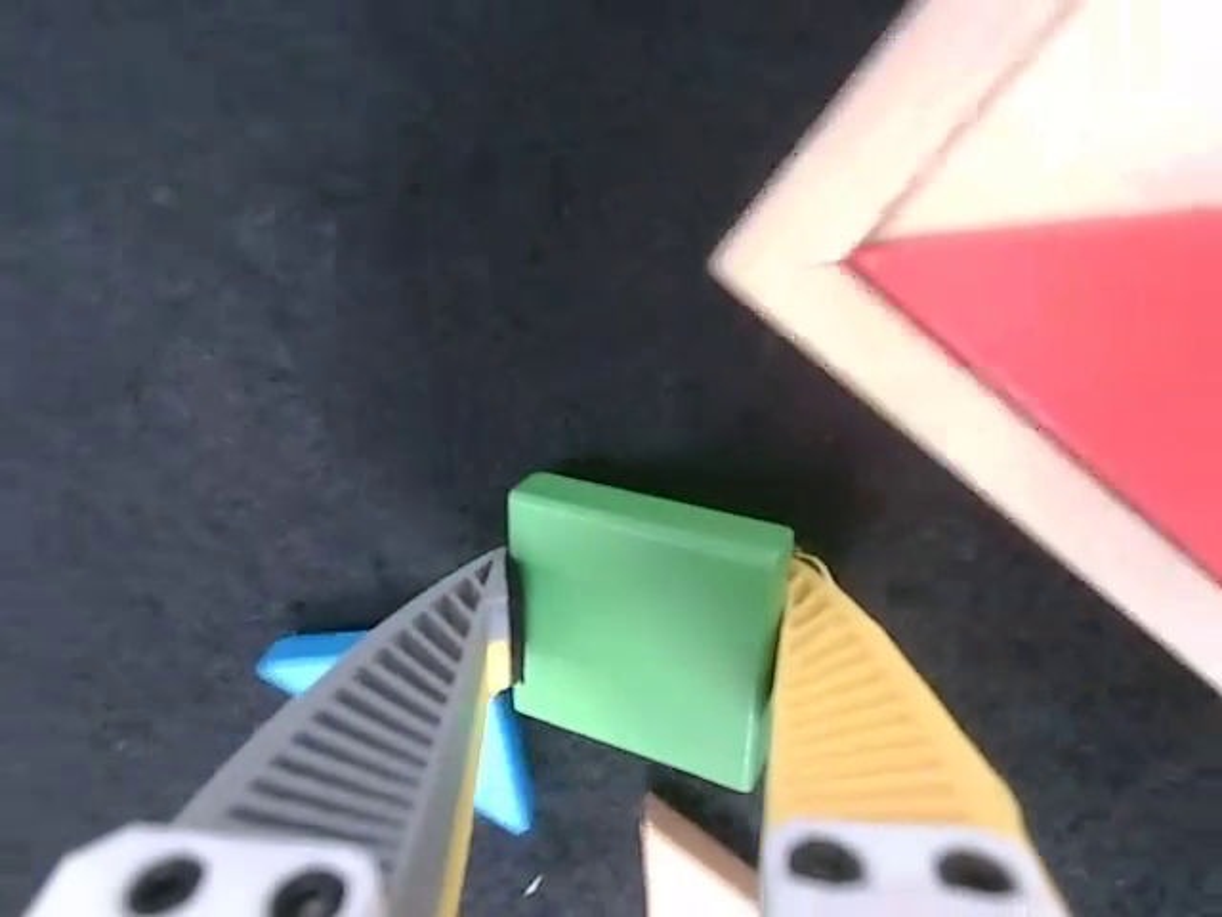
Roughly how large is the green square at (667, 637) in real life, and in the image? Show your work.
Actual size: about 3.3 cm
Edge pixels: (519, 604), (772, 661)
Apparent size = sqrt((772 - 519)^2 + (661 - 604)^2) = 259 px
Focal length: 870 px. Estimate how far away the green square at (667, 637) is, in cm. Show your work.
Depth = focal length * actual size / apparent size = 870 * 3.3 / 259 = 11.1 cm
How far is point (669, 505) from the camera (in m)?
0.11
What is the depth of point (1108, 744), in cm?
11.7
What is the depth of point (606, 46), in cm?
9.3
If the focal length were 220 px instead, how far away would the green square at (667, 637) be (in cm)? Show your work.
Depth = focal length * actual size / apparent size = 220 * 3.3 / 259 = 2.8 cm
